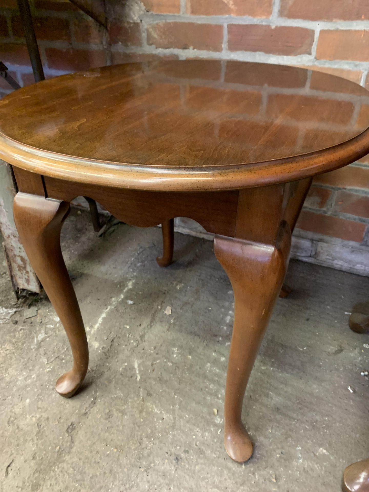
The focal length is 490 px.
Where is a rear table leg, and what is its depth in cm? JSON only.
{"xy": [167, 243], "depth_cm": 138.0}
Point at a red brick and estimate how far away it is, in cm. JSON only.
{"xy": [270, 39], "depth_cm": 120.5}
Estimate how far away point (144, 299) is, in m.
1.319
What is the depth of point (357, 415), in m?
1.057
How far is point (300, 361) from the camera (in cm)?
115.9
